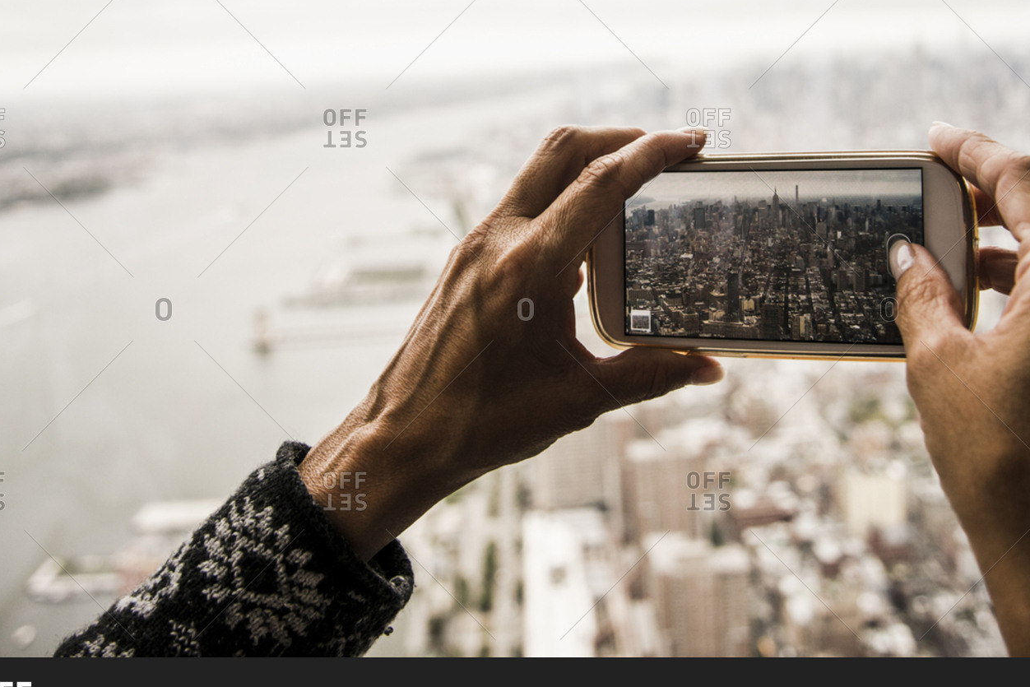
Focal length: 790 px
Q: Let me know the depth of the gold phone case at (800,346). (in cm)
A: 28.0 cm
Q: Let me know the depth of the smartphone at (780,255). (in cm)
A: 27.9 cm
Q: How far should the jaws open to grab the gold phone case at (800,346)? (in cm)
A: 7.2 cm
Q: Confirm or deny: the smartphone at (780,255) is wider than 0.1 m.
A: No
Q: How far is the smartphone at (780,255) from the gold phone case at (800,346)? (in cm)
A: 3.3 cm
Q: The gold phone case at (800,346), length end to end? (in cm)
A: 13.3 cm
